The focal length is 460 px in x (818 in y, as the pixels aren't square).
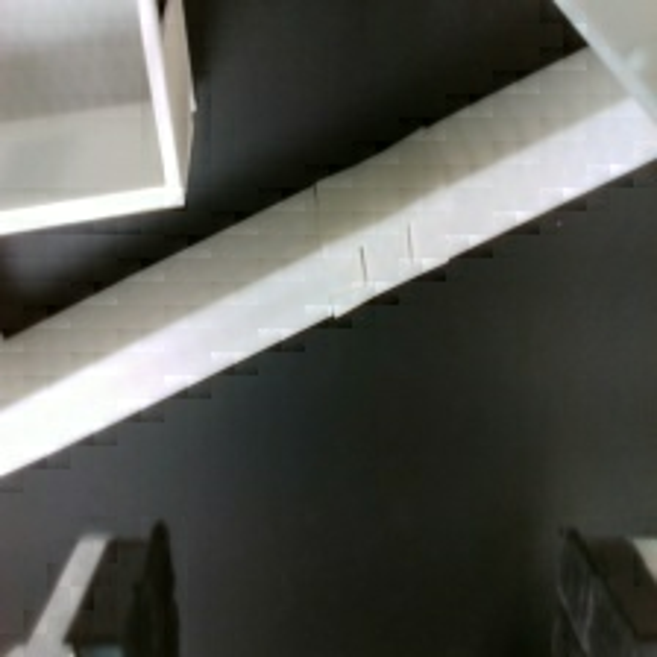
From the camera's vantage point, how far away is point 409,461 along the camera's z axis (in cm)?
27.7

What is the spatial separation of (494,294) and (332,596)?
157 millimetres

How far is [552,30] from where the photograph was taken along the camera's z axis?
195 millimetres

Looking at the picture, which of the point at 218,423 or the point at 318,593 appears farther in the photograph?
the point at 318,593

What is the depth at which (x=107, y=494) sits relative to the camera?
0.815 ft

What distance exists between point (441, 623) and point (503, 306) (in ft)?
0.54

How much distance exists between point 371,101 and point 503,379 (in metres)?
0.13

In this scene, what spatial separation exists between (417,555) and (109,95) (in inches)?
9.38

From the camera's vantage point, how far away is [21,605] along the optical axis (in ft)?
0.88

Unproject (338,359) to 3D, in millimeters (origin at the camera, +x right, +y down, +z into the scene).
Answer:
(3, 11, 241)

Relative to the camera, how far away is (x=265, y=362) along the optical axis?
0.23 metres

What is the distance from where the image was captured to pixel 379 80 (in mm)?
192

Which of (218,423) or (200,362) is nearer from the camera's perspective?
(200,362)

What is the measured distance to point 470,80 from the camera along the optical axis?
19.8 cm

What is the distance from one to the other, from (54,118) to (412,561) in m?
0.25

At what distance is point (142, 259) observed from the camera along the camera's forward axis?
0.20 metres

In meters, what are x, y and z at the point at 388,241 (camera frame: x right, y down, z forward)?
(0.022, -0.018, 0.185)

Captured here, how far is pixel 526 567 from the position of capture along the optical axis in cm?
33.5

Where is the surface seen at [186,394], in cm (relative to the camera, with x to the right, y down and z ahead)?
(-7.4, 2.0, 23.4)

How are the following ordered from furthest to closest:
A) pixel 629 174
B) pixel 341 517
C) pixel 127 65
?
1. pixel 341 517
2. pixel 629 174
3. pixel 127 65

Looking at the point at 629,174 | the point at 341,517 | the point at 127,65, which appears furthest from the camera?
the point at 341,517
